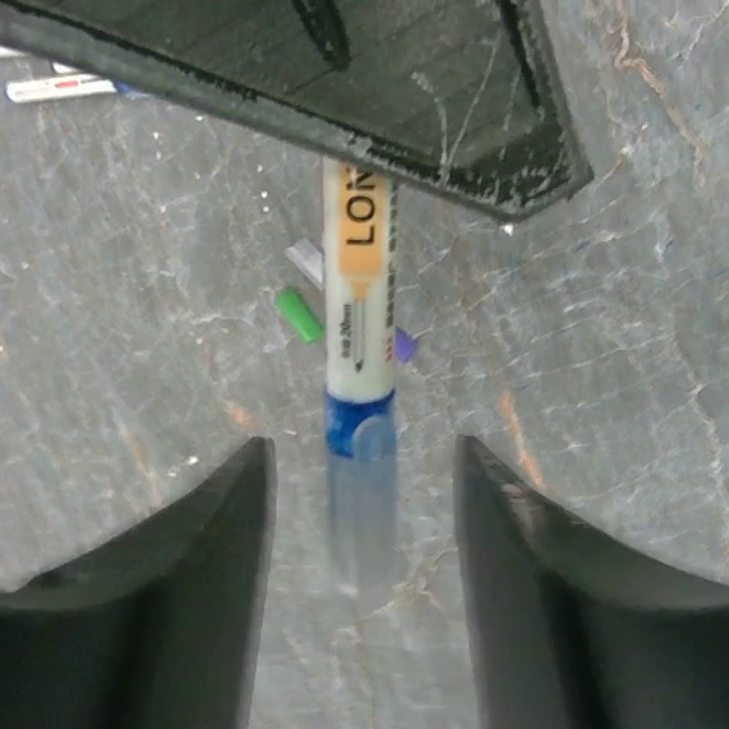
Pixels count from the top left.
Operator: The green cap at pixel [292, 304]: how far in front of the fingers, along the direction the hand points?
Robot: 17.0 cm forward.
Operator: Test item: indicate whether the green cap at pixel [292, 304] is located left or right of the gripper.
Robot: Left.
